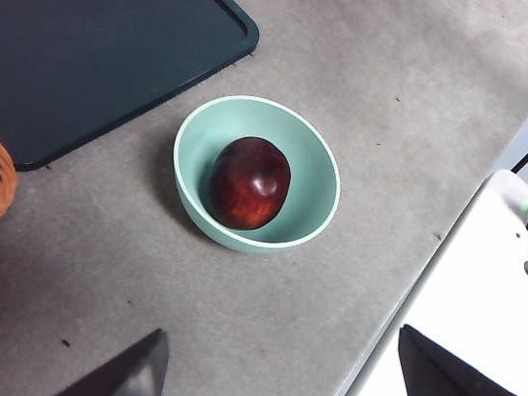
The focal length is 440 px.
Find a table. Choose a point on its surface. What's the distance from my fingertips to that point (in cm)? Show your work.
Where the fingertips would meet: pixel (288, 339), depth: about 12.3 cm
Table: pixel (259, 320), depth: about 31.8 cm
Forward = object depth - fingertip depth = 31.8 - 12.3 = 19.5 cm
Right of the fingertips: about -1.9 cm
Down from the fingertips: about 3.3 cm
Distance = sqrt(forward^2 + right^2 + down^2) = sqrt(19.5^2 + (-1.9)^2 + 3.3^2) = 19.9 cm
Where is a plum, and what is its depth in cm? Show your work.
Pixel: (249, 181)
Opposite edges: (235, 227), (264, 139)
Apparent span = sqrt((264 - 235)^2 + (227 - 139)^2) = 93 px
True span: about 6.6 cm
Depth = focal length * true span / apparent span = 440 * 6.6 / 93 = 31.2 cm
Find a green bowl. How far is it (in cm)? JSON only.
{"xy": [318, 208], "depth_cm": 34.0}
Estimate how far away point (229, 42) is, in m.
0.412
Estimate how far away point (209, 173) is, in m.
0.340
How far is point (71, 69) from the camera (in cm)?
33.8
